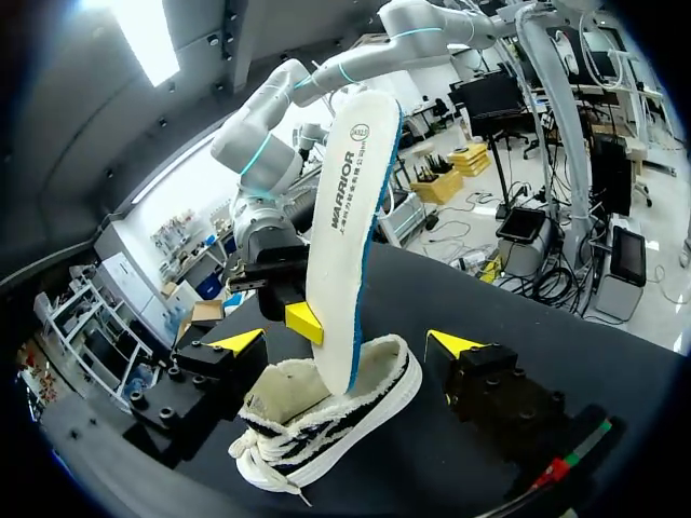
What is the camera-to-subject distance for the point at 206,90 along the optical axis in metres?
2.831

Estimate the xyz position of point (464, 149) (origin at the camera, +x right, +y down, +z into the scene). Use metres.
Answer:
(1.449, -1.292, 2.350)

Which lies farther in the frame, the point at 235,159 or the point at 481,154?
the point at 481,154

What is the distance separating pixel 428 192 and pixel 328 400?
2.199 meters

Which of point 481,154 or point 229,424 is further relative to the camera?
point 481,154

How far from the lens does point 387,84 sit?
4512mm

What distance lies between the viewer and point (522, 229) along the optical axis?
0.809 m

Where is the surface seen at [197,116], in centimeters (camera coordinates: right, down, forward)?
(-293.9, -269.2, 312.5)

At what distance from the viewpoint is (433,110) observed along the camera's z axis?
517.7 centimetres

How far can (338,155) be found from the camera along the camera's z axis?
0.145 m

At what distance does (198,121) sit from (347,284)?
496.7 centimetres

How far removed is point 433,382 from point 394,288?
18.1cm

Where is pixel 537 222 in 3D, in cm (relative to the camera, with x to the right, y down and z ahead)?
(87.0, -14.2, 77.5)

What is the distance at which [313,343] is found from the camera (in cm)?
20.4

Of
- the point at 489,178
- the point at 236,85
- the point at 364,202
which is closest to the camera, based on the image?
the point at 364,202

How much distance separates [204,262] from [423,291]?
4.665 metres

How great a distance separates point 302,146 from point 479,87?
3.925 feet

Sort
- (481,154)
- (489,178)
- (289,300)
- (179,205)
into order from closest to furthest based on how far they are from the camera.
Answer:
(289,300), (489,178), (481,154), (179,205)

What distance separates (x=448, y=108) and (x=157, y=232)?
7920 millimetres

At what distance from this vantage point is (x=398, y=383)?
19.3 centimetres

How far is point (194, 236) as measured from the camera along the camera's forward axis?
4.008 meters

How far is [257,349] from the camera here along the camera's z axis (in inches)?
3.98

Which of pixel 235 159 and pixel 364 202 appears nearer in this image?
pixel 364 202
